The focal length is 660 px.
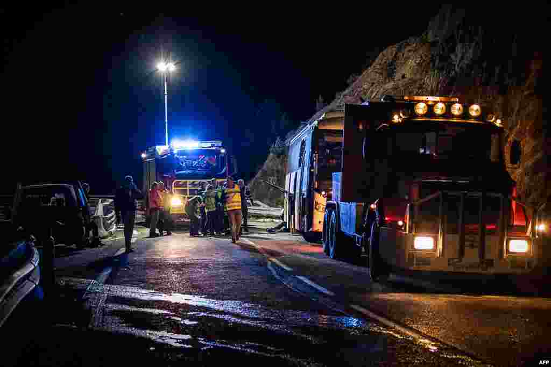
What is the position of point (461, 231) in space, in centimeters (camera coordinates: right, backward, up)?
(264, -938, -69)

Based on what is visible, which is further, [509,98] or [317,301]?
[509,98]

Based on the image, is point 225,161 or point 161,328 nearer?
point 161,328

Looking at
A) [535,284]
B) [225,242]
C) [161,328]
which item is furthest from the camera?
[225,242]

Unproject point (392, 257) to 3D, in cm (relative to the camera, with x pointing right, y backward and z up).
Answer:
(172, -970, -108)

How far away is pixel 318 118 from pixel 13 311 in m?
14.8

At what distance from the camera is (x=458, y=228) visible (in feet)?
30.9

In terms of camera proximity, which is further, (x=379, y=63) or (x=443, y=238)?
(x=379, y=63)

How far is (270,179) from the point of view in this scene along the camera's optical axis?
155 feet

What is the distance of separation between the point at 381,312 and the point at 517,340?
1.77 m

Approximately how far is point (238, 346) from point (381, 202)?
487cm

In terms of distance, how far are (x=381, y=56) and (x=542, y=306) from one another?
106 ft

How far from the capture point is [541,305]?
862cm

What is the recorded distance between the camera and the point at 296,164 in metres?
21.3

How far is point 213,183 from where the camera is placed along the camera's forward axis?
21234 mm

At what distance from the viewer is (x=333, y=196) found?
589 inches

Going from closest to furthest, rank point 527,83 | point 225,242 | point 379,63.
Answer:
point 225,242, point 527,83, point 379,63

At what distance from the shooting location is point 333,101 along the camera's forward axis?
46.9m

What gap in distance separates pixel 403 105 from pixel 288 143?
13717 mm

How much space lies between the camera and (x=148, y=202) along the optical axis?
20672mm

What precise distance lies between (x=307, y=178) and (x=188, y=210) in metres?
5.06

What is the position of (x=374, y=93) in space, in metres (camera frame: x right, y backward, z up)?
(5.61, -37.44, 5.08)

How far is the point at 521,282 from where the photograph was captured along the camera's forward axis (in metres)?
11.2
